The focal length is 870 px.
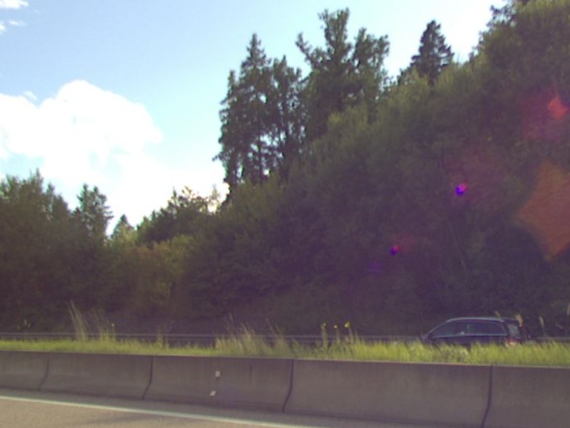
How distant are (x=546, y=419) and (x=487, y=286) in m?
24.7

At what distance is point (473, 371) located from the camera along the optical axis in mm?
11067

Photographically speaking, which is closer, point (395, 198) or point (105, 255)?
point (395, 198)

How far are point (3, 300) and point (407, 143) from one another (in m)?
40.8

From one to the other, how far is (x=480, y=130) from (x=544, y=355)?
2570 cm

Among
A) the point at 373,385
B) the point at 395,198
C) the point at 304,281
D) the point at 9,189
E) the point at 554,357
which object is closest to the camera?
the point at 554,357

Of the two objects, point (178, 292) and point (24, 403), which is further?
point (178, 292)

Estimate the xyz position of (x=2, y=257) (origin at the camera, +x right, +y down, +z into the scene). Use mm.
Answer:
(-19322, 2924, 60074)

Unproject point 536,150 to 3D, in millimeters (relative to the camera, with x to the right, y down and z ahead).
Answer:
(10079, -2467, 34783)

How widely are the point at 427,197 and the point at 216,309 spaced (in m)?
18.5

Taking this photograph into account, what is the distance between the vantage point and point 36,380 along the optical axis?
59.5 feet

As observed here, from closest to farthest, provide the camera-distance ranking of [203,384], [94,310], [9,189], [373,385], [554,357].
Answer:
[554,357] → [373,385] → [203,384] → [94,310] → [9,189]

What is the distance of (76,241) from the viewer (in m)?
62.1

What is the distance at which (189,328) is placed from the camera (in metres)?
50.3

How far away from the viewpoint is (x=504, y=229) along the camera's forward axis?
121ft

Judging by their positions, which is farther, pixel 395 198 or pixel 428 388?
pixel 395 198

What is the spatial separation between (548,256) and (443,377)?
25772 mm

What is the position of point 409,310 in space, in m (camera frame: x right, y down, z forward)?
(5.91, 4.42, 40.62)

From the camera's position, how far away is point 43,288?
63770 millimetres

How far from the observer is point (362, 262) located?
45.1 meters

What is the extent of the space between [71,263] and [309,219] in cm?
2126

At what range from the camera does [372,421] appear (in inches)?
463

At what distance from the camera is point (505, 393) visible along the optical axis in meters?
10.8
